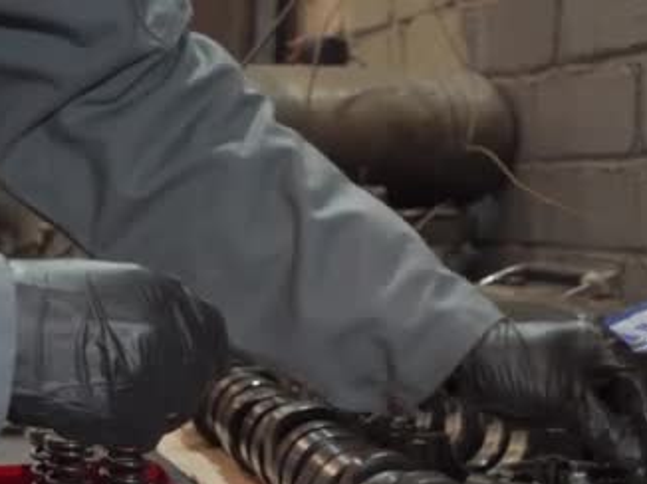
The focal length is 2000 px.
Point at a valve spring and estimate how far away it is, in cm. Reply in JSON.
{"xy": [62, 471], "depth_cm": 119.4}
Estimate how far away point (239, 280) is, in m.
1.22
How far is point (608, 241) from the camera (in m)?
1.65
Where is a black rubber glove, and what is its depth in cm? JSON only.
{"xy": [110, 352], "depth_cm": 98.9}
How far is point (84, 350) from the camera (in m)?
0.98
